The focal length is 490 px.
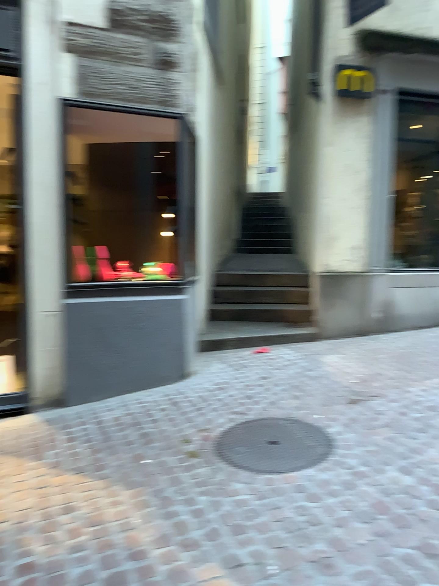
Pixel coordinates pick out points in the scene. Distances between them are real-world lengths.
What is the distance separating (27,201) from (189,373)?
77.8 inches

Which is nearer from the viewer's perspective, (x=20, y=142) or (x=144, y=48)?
(x=20, y=142)

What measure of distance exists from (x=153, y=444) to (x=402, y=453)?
1461 mm

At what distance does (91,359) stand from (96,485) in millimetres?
1480

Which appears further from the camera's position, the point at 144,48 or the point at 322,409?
the point at 144,48

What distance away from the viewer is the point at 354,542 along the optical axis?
2016 mm

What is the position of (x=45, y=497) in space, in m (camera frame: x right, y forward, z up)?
(-0.89, 2.51, -1.08)

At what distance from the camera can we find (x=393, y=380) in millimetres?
3842

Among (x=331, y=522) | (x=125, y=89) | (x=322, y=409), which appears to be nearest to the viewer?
(x=331, y=522)

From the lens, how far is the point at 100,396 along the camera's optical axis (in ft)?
13.0

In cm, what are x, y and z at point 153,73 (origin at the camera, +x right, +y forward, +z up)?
(-54, 403, 176)

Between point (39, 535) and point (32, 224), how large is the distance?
2.26 metres

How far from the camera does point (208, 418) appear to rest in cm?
333

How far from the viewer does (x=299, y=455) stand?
277cm

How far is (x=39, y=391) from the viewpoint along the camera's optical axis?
3803 mm

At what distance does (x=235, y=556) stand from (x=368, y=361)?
8.92 feet

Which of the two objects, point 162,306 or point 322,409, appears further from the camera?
point 162,306

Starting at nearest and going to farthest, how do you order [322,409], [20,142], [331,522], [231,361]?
1. [331,522]
2. [322,409]
3. [20,142]
4. [231,361]

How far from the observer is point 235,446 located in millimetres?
2914

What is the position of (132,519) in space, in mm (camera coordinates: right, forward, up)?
(-399, 2262, -1081)

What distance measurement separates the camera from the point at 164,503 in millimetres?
2367

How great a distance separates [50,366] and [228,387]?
4.65 feet

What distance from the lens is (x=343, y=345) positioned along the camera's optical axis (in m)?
4.91
